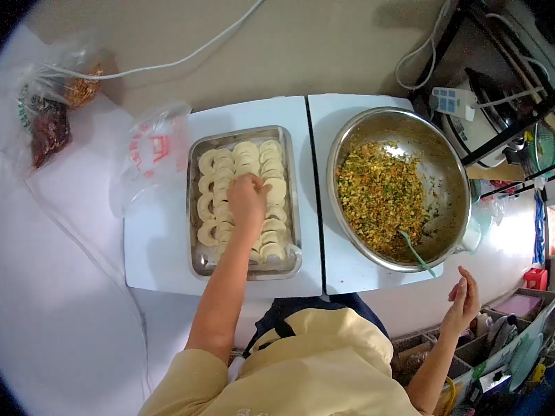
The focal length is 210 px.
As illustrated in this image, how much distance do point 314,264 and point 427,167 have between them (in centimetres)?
39.5

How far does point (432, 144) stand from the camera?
457mm

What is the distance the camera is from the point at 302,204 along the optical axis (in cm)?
50.2

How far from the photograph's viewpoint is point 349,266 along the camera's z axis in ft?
1.529

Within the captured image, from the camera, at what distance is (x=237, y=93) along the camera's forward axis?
0.602m

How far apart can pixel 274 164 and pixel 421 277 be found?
464mm

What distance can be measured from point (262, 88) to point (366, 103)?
0.320 m

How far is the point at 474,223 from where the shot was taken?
102.1 cm

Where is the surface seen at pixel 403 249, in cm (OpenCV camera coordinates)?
(29.2, 9.3, 42.4)

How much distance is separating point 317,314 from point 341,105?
519 millimetres

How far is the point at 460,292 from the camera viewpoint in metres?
0.230

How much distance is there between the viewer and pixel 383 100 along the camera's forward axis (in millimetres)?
511

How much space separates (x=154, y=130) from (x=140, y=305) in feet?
1.842

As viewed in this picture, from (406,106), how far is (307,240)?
0.501m

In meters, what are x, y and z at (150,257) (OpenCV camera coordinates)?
(-0.385, 0.147, 0.549)

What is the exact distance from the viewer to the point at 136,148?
0.540 m

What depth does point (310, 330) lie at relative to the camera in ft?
1.105

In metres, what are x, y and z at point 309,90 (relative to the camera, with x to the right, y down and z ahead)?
(0.099, -0.370, 0.595)
